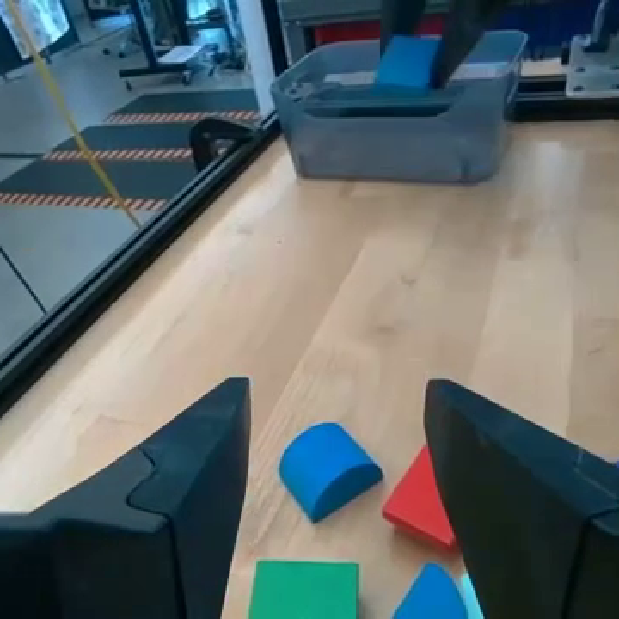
* **the blue half-round block @ (327, 466) distance from viewpoint (inches):** 9.4
* **distance camera to the green block @ (308, 590) (inches):** 7.7
* **the blue half-round block @ (327, 466) - width (inches):** 1.4
